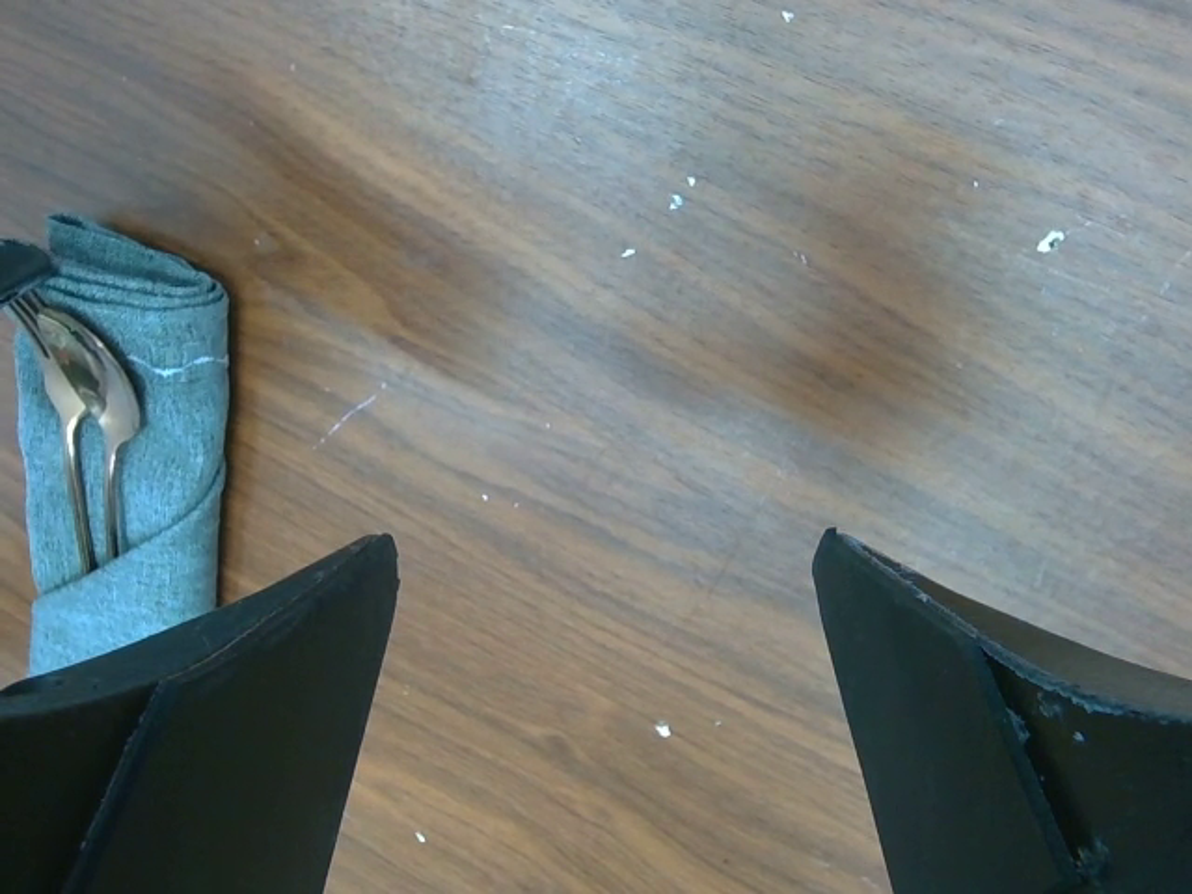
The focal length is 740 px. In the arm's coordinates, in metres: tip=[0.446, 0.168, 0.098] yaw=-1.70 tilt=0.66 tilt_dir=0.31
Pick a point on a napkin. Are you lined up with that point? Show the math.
Napkin: pixel (142, 298)
Spot straight below the gripper: (690, 442)
Offset right in the image ≈ -0.175 m
Offset up in the image ≈ 0.042 m
Image right, in the arm's axes = (cos(yaw), sin(yaw)) = (cos(-1.70), sin(-1.70)) = (-0.129, -0.992)
Image up, in the arm's axes = (-sin(yaw), cos(yaw)) = (0.992, -0.129)
Move = offset right × image right + offset up × image up = -0.175 × (-0.129, -0.992) + 0.042 × (0.992, -0.129) = (0.064, 0.168) m
New position = tip + move = (0.446, 0.168) + (0.064, 0.168) = (0.510, 0.336) m
Distance to move = √(0.064² + 0.168²) = 0.180 m
Lined up (within 0.02 m)? 0.180 ≥ 0.02, so no
